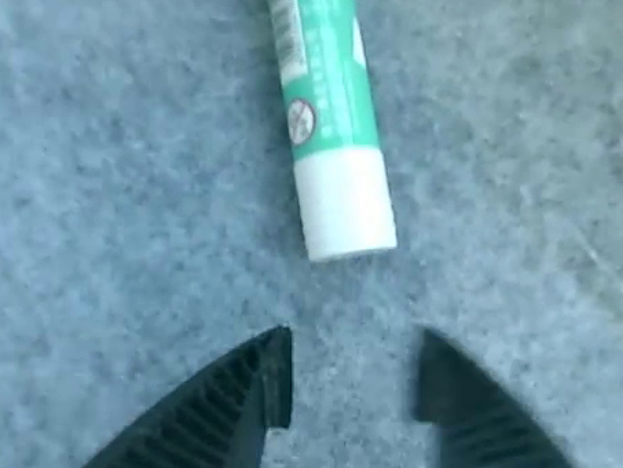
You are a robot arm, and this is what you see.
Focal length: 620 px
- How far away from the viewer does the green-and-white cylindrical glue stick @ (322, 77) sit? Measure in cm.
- 13.0 cm or so.
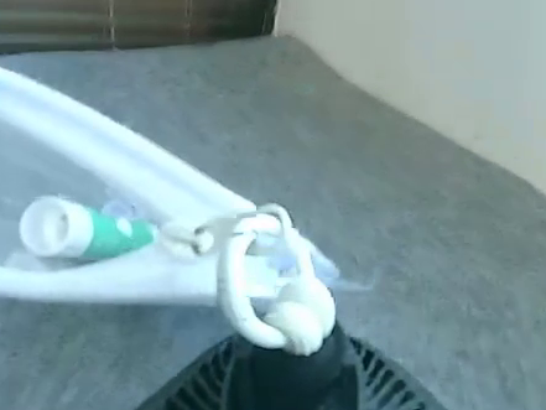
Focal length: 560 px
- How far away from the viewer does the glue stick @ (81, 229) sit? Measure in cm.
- 19.5 cm or so.
